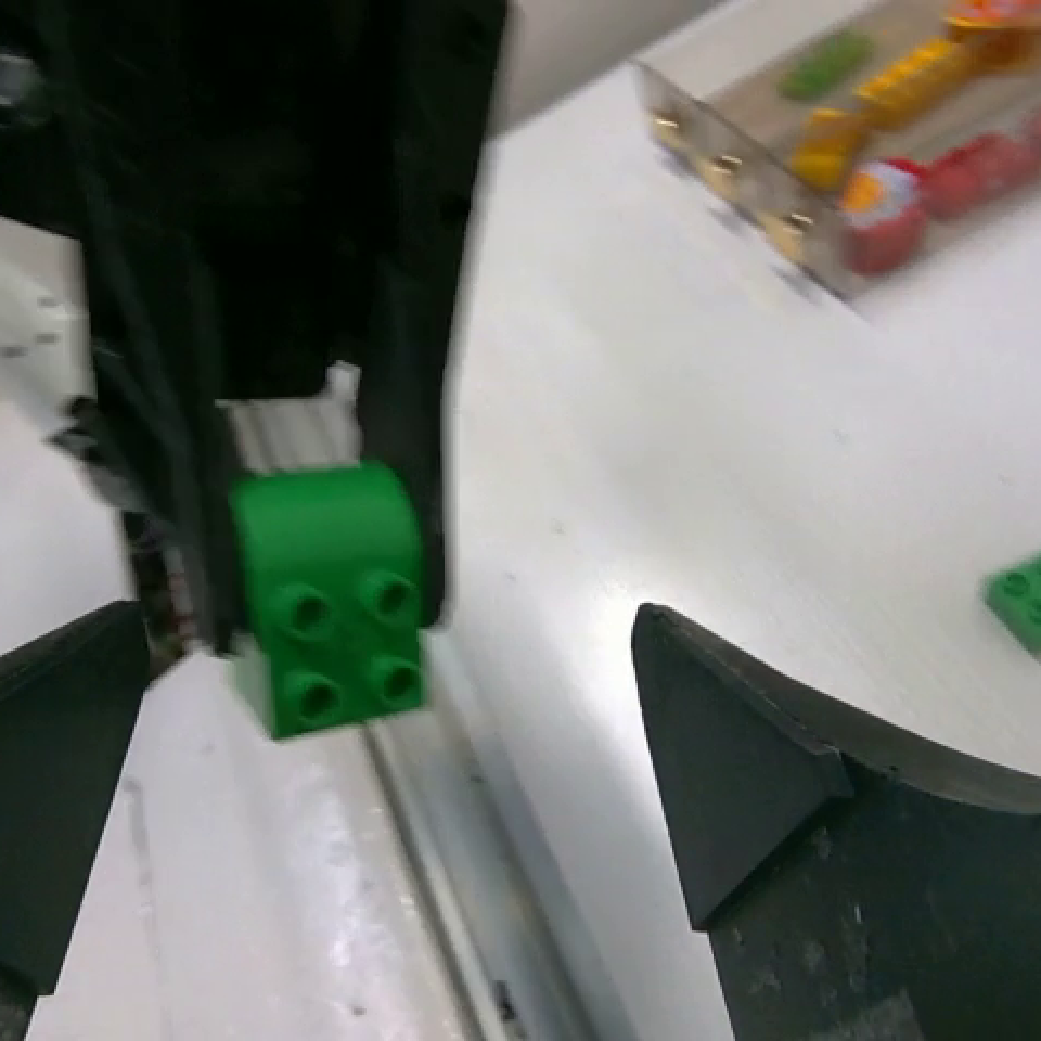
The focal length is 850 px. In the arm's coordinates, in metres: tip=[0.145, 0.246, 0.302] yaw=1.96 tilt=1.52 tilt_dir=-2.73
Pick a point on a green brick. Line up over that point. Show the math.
Green brick: pixel (1039, 597)
Spot straight below the gripper: (398, 636)
Offset right in the picture ~ 0.179 m
Offset up in the picture ~ 0.115 m
Picture right, in the arm's axes = (cos(yaw), sin(yaw)) = (cos(1.96), sin(1.96)) = (-0.379, 0.925)
Picture up, in the arm's axes = (-sin(yaw), cos(yaw)) = (-0.925, -0.379)
Move = offset right * picture right + offset up * picture up = 0.179 * (-0.379, 0.925) + 0.115 * (-0.925, -0.379) = (-0.174, 0.122) m
New position = tip + move = (0.145, 0.246) + (-0.174, 0.122) = (-0.029, 0.368) m
Length of the move = sqrt((-0.174)**2 + 0.122**2) = 0.213 m
Already lined up (within 0.02 m)? 0.213 >= 0.02, so no
